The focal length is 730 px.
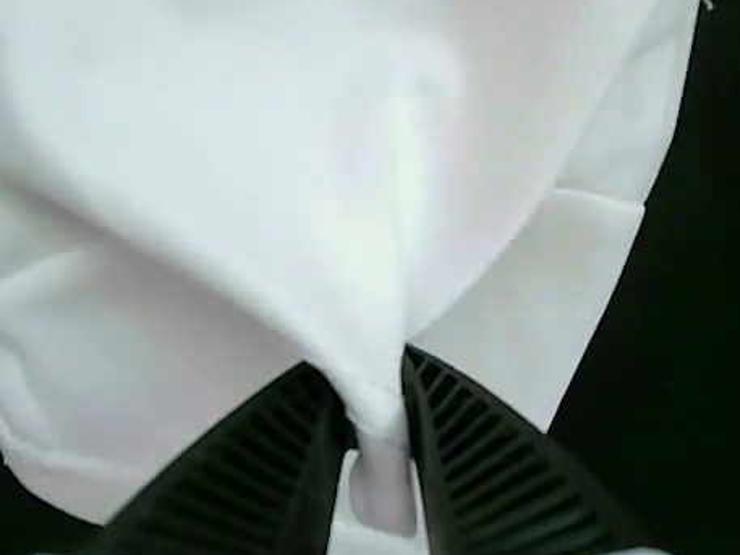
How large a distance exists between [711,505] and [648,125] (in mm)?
94

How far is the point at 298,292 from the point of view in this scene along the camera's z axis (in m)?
0.133

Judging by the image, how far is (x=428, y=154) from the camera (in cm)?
13.8

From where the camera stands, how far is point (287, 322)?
0.133 m

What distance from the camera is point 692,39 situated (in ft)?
0.453

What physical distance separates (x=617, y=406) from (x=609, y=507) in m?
0.080

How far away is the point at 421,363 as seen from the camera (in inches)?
4.98

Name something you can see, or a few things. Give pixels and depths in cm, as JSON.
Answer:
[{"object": "white shirt", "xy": [384, 237], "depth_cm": 13.8}]

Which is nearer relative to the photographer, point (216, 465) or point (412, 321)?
point (216, 465)

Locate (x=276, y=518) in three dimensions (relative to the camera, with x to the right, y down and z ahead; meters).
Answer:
(-0.011, 0.029, 0.091)

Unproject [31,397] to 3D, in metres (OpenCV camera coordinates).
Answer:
(-0.067, 0.024, 0.151)

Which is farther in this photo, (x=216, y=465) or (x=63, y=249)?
(x=63, y=249)

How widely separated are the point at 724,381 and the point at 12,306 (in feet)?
0.489

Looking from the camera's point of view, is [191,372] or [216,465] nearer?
[216,465]

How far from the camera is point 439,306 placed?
14.2cm

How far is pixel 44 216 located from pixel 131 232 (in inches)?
0.70

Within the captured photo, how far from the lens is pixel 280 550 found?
3.39 inches

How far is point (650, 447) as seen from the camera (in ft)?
0.549
